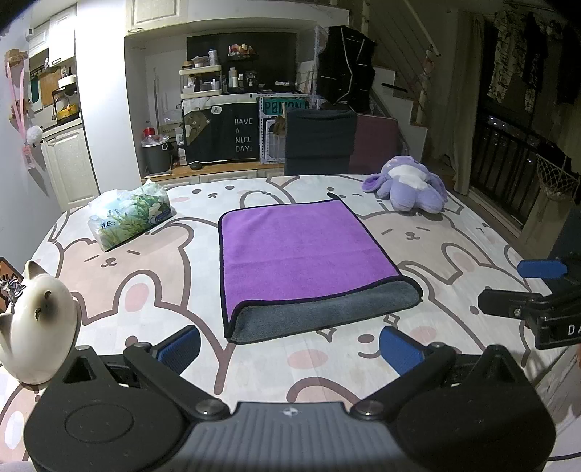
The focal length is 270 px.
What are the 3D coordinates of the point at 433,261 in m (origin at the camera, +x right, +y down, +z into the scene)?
(0.282, -0.007, 0.481)

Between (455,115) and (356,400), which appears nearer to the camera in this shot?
(356,400)

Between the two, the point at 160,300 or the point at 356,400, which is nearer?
the point at 356,400

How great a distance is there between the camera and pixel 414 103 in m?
1.98

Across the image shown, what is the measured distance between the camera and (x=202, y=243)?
495 mm

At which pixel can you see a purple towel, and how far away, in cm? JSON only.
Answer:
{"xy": [297, 251], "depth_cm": 47.9}

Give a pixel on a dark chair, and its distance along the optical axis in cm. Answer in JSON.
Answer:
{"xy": [319, 145], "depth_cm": 129.1}

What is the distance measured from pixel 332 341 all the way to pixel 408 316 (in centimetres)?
13.0

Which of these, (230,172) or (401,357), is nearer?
(401,357)

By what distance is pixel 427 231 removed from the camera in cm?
56.2

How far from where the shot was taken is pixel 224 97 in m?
1.79

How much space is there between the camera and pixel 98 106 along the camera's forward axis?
143.7 centimetres

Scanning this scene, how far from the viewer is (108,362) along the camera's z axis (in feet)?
0.28

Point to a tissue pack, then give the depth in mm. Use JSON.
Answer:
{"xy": [130, 216], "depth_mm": 471}

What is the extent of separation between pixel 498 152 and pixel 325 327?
122.97 inches

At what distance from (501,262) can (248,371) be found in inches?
23.03

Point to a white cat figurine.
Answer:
[40,323]

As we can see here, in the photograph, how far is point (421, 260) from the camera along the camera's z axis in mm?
482

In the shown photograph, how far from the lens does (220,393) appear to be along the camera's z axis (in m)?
0.28

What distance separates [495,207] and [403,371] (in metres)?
3.12

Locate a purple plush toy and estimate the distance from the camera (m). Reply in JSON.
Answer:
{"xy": [410, 189], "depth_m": 0.588}

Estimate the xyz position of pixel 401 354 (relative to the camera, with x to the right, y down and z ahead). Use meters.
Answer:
(0.053, 0.043, 0.116)

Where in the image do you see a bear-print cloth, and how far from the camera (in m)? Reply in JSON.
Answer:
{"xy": [454, 240], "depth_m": 0.540}
